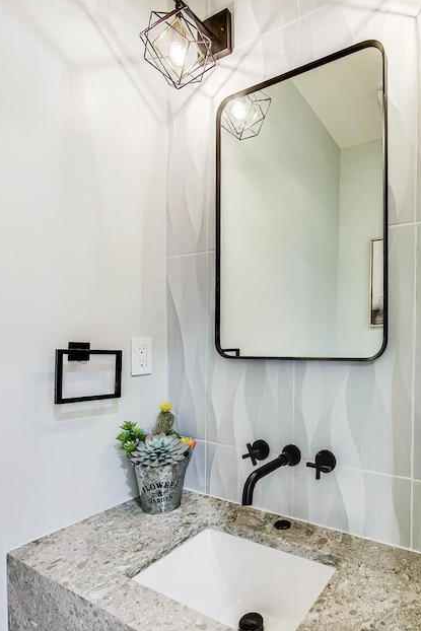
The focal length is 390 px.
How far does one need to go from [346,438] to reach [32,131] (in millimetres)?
1134

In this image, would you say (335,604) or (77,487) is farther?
(77,487)

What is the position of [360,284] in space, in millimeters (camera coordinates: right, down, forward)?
(386, -72, 983)

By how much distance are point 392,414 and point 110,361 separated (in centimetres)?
82

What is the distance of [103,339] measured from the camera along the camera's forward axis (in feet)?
3.94

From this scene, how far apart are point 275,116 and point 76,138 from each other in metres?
0.58

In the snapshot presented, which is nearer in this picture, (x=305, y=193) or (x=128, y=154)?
(x=305, y=193)

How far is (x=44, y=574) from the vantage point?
0.82 meters

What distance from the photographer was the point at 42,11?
45.6 inches

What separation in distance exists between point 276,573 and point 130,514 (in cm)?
46

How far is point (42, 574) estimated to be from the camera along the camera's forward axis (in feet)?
2.68

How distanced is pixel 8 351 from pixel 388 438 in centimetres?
96

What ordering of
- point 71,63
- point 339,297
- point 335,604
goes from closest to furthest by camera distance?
point 335,604, point 339,297, point 71,63

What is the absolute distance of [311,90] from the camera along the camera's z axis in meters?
1.13

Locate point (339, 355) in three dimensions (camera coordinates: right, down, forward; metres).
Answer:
(0.34, 0.11, 0.99)

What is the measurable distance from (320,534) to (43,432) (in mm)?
784

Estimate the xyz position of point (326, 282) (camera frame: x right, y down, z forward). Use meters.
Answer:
(0.32, -0.08, 1.05)

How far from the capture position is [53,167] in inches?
44.5

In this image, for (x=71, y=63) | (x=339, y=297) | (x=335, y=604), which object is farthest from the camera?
(x=71, y=63)

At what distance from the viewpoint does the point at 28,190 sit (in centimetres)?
107

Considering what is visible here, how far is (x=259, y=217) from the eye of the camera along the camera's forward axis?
1.22 meters

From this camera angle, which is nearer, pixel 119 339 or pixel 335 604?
pixel 335 604

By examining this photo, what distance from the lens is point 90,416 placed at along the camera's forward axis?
1138 millimetres
